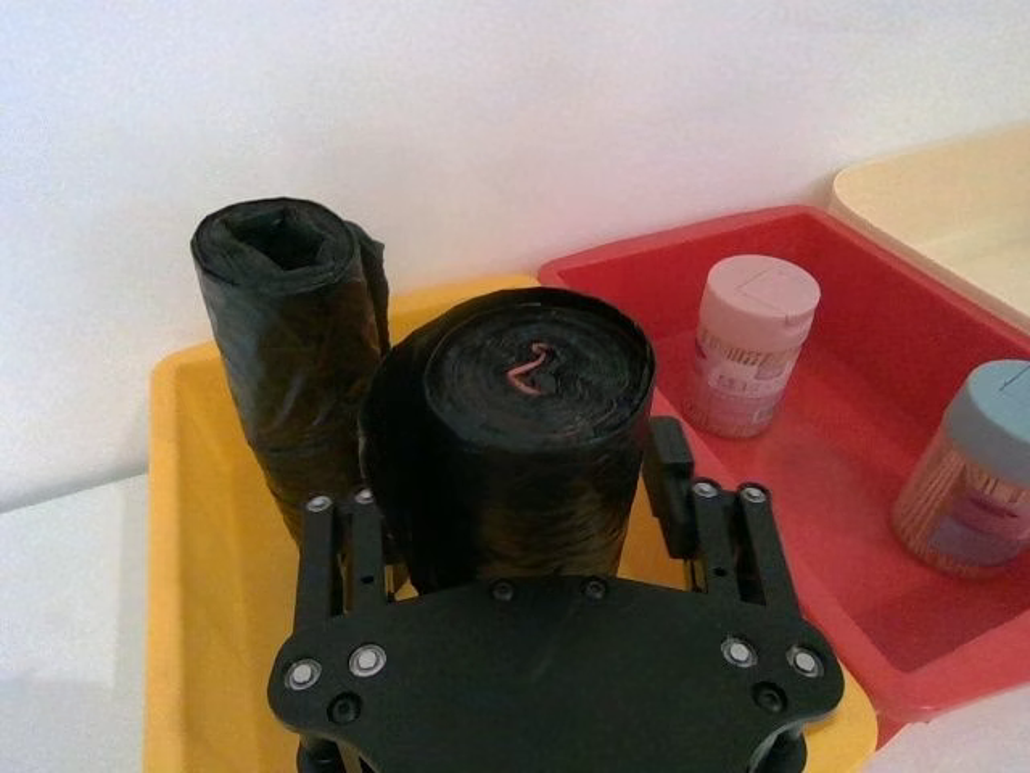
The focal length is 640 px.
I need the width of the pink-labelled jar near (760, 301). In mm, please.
The real-world width of the pink-labelled jar near (760, 301) is close to 48 millimeters.

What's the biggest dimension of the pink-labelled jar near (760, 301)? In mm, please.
In real life, the pink-labelled jar near (760, 301) is about 91 millimeters long.

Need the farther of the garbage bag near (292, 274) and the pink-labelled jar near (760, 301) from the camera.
Of the garbage bag near (292, 274) and the pink-labelled jar near (760, 301), the one sitting further away is the pink-labelled jar.

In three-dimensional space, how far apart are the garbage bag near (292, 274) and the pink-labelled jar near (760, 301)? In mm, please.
The distance from the garbage bag near (292, 274) to the pink-labelled jar near (760, 301) is 208 millimeters.

